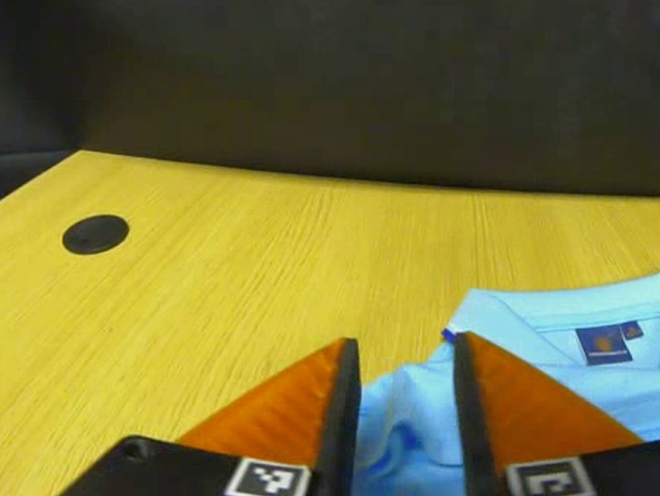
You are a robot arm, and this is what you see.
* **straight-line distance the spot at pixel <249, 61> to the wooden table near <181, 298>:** 20 centimetres
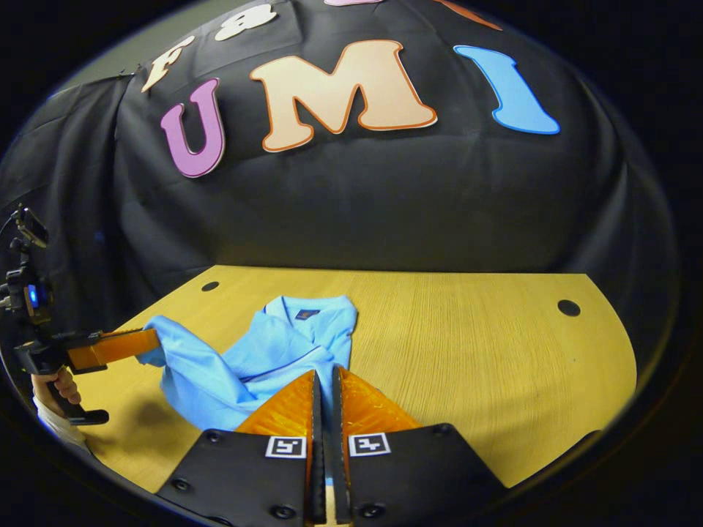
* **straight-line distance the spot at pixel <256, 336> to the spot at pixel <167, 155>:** 67 centimetres
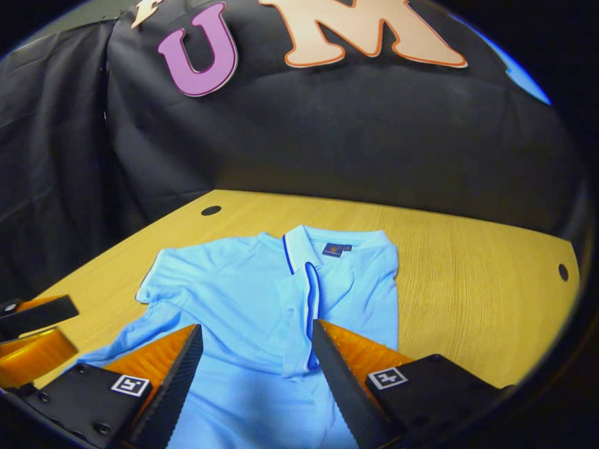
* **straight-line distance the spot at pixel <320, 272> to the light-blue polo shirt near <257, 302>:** 9 centimetres
